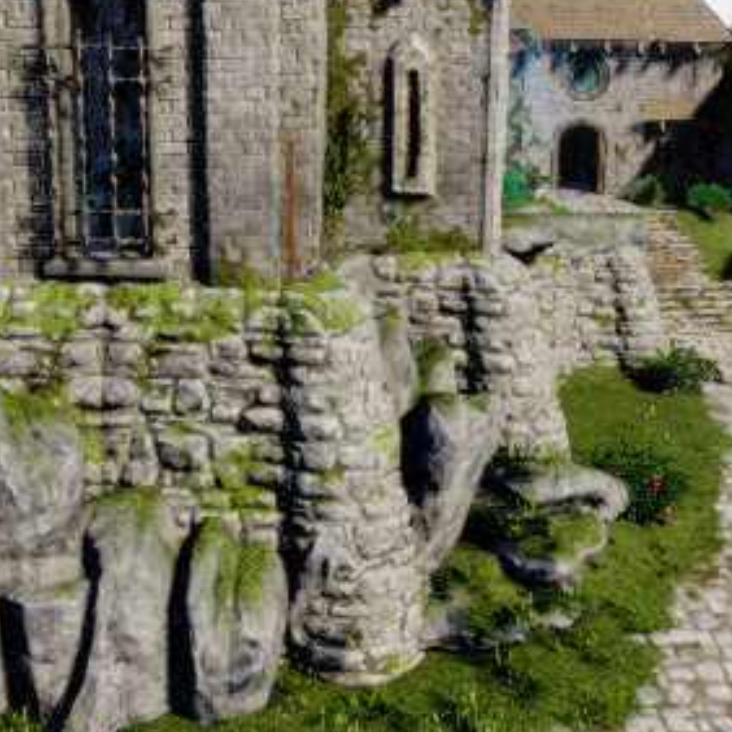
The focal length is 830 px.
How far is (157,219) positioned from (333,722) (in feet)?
23.0

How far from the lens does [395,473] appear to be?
12.0m

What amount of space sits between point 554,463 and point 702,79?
23482 mm

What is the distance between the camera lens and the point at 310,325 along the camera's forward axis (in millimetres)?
11469

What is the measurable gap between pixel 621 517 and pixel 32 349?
10130 millimetres

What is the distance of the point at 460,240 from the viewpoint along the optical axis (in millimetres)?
14895

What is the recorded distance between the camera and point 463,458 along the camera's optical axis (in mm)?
12249

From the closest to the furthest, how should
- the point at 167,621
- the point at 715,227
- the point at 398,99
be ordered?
1. the point at 167,621
2. the point at 398,99
3. the point at 715,227

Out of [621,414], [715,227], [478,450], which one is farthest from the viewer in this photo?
[715,227]

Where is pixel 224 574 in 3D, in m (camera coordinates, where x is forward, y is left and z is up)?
(11.44, 1.84, -2.66)

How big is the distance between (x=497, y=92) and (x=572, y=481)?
6744 millimetres

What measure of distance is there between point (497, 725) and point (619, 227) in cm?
1457

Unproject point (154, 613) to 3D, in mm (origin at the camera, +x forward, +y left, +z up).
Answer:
(11204, 2677, -3074)

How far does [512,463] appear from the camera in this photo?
45.9ft

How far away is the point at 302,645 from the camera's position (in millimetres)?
11901

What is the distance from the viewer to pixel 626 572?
13.8m

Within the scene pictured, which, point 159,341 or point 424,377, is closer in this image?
point 159,341

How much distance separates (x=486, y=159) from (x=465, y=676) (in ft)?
27.2

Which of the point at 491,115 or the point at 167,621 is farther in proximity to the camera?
the point at 491,115

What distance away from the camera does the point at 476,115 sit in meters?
14.2

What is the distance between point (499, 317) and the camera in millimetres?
14547

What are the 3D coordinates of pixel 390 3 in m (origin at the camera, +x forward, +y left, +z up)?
(13.66, -0.44, 6.30)

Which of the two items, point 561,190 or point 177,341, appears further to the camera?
point 561,190
